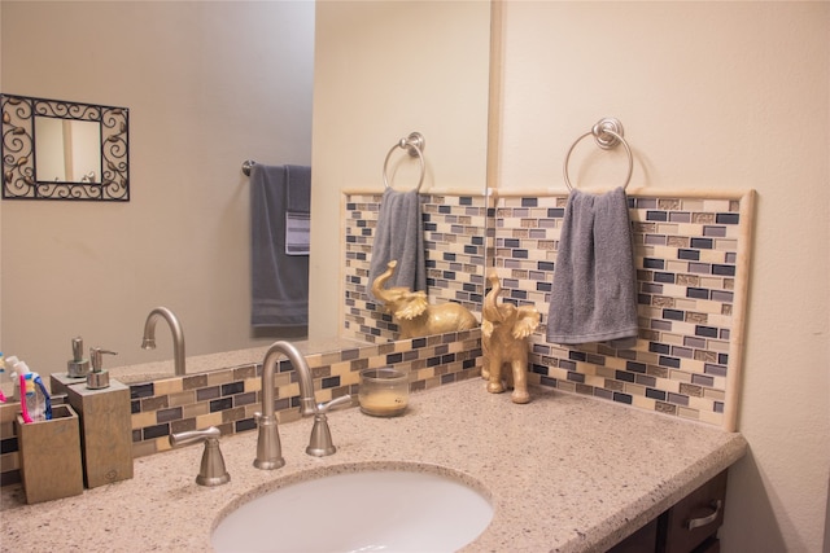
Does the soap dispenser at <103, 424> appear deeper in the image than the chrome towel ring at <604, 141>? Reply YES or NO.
NO.

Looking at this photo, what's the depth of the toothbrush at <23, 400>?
By my estimate, the toothbrush at <23, 400> is 128 cm from the camera.

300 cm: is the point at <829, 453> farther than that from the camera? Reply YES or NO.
NO.

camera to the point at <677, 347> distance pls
The distance between the lens and the point at <677, 347> is 167 cm.

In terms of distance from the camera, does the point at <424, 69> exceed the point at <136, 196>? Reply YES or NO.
YES.

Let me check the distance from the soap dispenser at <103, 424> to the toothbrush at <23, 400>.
A string stretched from the soap dispenser at <103, 424> to the toothbrush at <23, 400> would measure 11 cm.

